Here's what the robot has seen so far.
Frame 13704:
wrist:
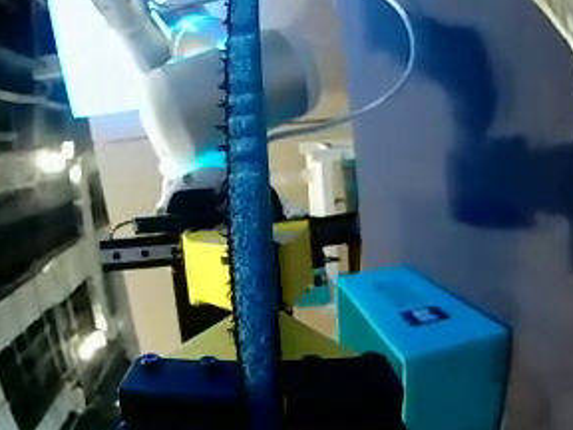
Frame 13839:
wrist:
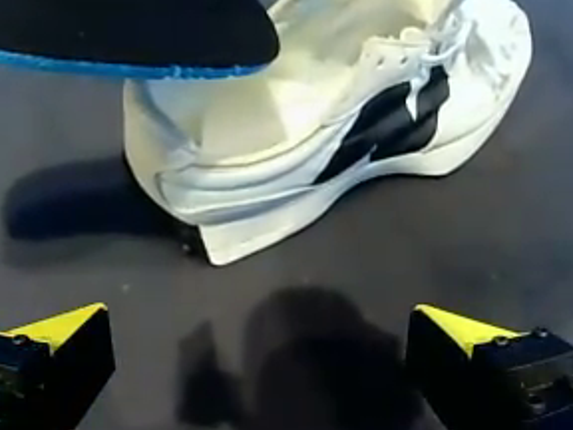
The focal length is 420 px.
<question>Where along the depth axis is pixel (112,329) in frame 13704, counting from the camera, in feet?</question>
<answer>20.4 ft</answer>
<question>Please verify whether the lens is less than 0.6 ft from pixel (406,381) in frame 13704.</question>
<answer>no</answer>
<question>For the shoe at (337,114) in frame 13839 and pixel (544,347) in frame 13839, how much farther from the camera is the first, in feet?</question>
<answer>0.3 ft</answer>
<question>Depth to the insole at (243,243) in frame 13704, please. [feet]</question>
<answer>0.3 ft</answer>
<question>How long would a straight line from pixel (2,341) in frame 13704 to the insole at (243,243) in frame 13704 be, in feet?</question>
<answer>17.1 ft</answer>
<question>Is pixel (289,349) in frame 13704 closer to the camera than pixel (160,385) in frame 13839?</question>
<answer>yes</answer>
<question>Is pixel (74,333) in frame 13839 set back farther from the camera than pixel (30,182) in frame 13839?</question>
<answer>no</answer>
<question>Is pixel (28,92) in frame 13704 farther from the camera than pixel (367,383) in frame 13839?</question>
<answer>yes</answer>
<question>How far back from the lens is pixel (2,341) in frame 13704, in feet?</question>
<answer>12.8 ft</answer>
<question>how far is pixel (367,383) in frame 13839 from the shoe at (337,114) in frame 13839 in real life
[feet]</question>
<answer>0.5 ft</answer>
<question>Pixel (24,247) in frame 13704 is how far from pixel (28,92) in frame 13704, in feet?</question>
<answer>6.5 ft</answer>
